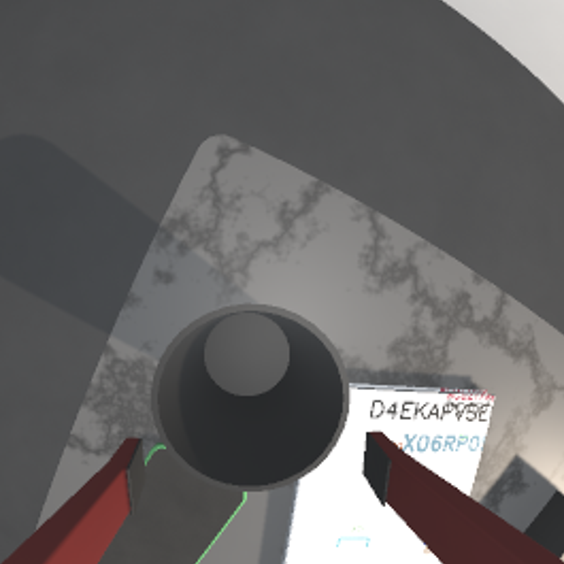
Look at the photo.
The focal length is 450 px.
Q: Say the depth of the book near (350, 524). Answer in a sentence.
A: I'd say 285 mm.
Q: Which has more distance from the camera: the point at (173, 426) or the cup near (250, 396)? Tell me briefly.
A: Farther: the cup near (250, 396)
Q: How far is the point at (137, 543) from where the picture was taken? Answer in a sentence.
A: The point at (137, 543) sits about 276 mm away.
